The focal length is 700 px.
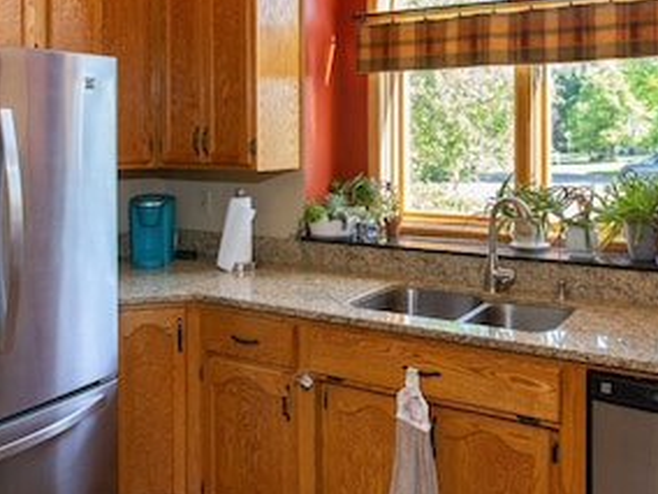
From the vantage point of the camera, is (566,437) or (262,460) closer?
(566,437)

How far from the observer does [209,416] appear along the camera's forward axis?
275cm

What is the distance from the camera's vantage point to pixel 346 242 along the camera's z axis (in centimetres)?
307

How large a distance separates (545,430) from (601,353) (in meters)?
0.29

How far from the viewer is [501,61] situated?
2.77 m

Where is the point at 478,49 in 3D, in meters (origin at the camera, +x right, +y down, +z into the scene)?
(0.63, -0.83, 2.84)

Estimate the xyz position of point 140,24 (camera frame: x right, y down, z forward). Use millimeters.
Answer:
(-823, -990, 3134)

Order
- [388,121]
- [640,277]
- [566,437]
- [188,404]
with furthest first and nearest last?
[388,121] → [188,404] → [640,277] → [566,437]

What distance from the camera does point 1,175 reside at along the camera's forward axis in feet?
6.76

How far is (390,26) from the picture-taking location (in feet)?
10.1

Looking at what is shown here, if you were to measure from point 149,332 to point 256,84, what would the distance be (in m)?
1.07

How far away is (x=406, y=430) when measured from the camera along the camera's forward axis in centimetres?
216

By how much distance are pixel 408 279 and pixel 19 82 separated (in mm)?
1560

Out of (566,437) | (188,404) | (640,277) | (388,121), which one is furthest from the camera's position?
(388,121)

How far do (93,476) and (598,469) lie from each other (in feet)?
5.31

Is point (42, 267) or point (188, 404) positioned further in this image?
point (188, 404)

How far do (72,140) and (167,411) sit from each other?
1082 millimetres

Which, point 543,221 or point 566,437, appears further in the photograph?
point 543,221

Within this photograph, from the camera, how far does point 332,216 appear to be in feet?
10.3

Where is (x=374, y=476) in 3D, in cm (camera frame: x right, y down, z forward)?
(16, 75, 235)

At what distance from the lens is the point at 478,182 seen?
304cm

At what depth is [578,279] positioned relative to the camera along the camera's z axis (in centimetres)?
246

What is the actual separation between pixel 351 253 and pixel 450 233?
0.46m
